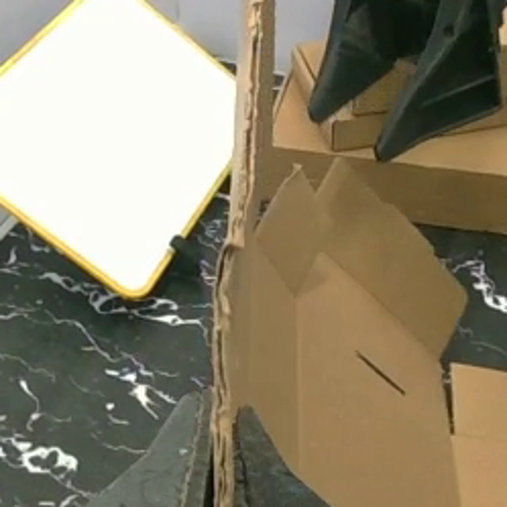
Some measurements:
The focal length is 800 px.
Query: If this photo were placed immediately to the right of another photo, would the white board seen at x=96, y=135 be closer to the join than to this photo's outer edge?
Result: Yes
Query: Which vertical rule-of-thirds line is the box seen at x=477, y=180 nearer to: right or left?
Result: Right
